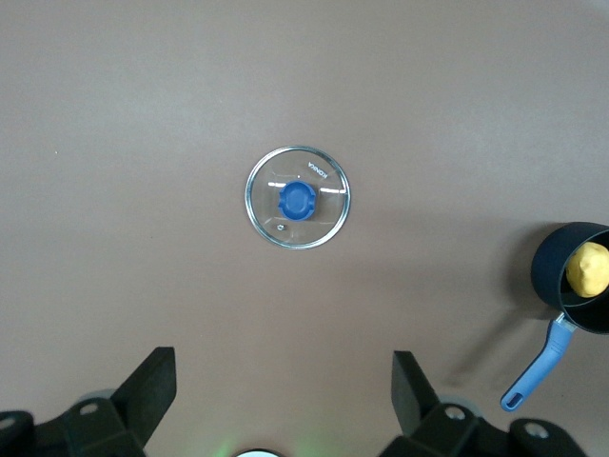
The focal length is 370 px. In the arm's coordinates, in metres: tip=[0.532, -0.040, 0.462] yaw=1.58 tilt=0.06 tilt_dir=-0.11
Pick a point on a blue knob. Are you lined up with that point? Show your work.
Blue knob: pixel (297, 195)
Spot straight below the gripper: (303, 228)
Gap right in the picture ≈ -0.007 m
Gap up in the picture ≈ 0.058 m
Picture right, in the arm's axes = (cos(yaw), sin(yaw)) = (cos(1.58), sin(1.58)) = (-0.009, 1.000)
Picture up, in the arm's axes = (-sin(yaw), cos(yaw)) = (-1.000, -0.009)
Move = gap right * picture right + gap up * picture up = -0.007 * (-0.009, 1.000) + 0.058 * (-1.000, -0.009) = (-0.058, -0.008) m
New position = tip + move = (0.532, -0.040) + (-0.058, -0.008) = (0.474, -0.048) m
Length of the move = sqrt((-0.058)^2 + (-0.008)^2) = 0.059 m
Lined up (within 0.02 m)? 0.059 >= 0.02, so no
